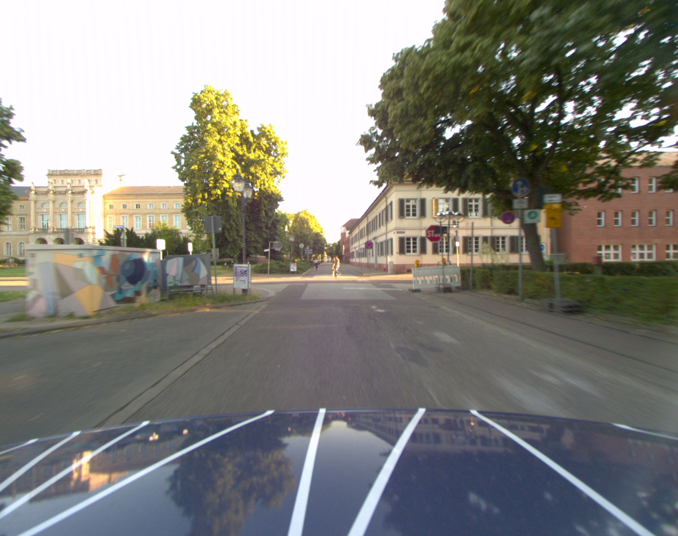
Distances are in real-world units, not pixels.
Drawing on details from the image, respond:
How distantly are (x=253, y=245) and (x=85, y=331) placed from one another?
29858 millimetres

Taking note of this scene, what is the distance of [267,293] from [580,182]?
14190 mm

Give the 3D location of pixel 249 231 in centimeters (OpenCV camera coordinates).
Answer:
(-1105, -447, 3507)

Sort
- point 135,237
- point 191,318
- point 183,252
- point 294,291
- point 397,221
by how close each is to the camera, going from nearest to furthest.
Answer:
point 191,318
point 294,291
point 397,221
point 135,237
point 183,252

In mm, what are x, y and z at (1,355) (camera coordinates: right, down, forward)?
(-5700, 1478, 4654)

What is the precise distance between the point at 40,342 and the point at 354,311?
24.3 ft

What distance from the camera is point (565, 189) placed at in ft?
40.8

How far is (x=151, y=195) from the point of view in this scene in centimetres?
7063

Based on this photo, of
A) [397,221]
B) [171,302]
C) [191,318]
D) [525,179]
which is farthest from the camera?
[397,221]

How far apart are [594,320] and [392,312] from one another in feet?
15.7

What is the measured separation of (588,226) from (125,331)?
34.8m

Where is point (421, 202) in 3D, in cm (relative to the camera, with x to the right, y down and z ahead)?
(728, -593, 2684)

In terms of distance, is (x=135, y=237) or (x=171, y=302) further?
(x=135, y=237)

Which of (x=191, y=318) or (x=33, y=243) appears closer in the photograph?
(x=191, y=318)

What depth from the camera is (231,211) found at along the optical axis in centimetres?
3233

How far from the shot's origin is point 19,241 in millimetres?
68484

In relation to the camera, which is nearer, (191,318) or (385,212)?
(191,318)

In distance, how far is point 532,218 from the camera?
9.32m

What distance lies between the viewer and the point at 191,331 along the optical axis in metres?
6.62

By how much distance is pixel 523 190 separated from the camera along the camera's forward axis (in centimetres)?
936

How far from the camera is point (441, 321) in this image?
8.14m

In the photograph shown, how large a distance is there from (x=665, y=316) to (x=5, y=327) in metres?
13.5

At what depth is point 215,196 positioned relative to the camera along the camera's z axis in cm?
3159
